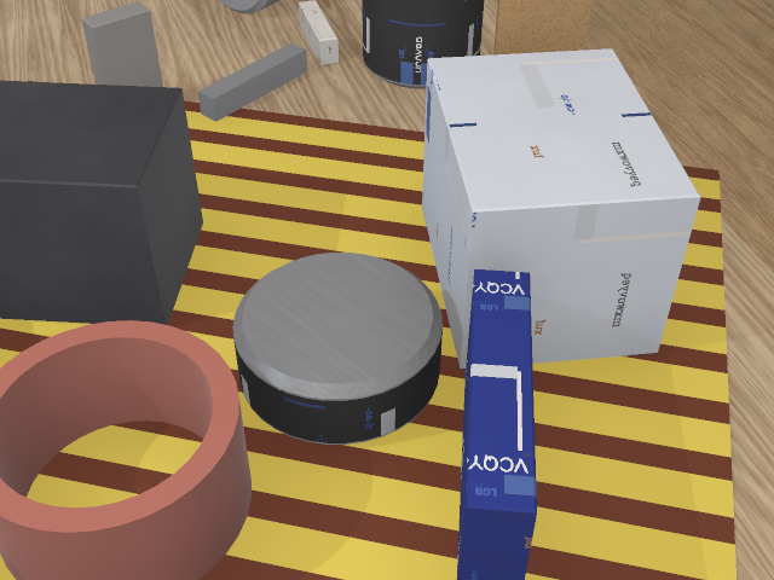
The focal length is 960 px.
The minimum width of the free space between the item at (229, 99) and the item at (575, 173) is 14.2cm.
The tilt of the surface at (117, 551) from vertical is 0°.
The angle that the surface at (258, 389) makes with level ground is 90°.
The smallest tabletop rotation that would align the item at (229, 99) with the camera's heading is 40°.
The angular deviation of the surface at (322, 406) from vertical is 0°.
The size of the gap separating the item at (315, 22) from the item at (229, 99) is 1.1cm.
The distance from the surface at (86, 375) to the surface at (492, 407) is 15.8cm.
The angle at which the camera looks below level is 42°.
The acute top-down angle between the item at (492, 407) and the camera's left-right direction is 85°.
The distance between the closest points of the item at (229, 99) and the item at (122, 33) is 2.1cm.
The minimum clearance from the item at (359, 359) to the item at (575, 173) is 0.9cm.
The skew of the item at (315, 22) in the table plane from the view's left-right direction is 73°.
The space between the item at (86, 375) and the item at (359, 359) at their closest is 1.2cm.
